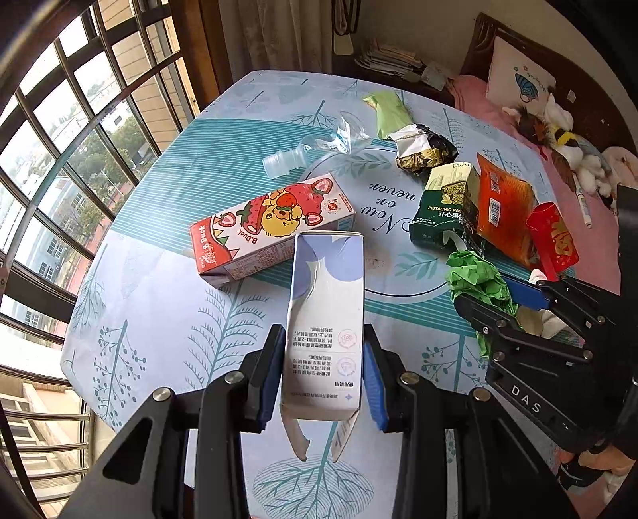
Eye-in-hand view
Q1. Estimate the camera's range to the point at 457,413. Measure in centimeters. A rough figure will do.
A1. 6 cm

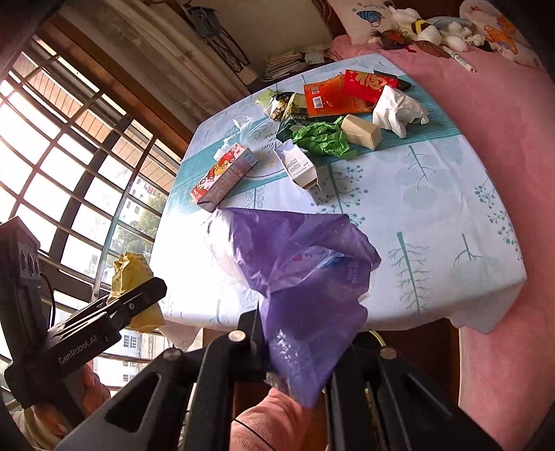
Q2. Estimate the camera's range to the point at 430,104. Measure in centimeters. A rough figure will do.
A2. 25 cm

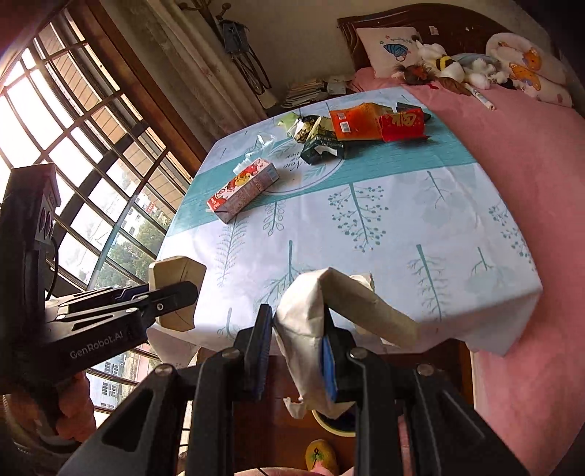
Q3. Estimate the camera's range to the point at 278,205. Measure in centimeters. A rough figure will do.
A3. 37 cm

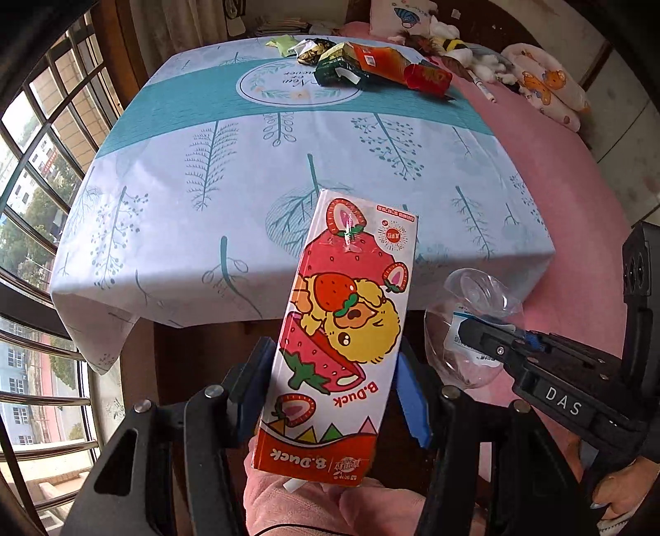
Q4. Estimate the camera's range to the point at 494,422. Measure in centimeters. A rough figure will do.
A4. 6 cm

